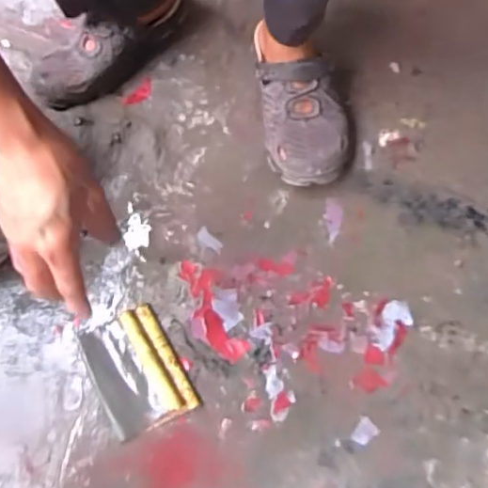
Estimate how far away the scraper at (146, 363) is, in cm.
68.7
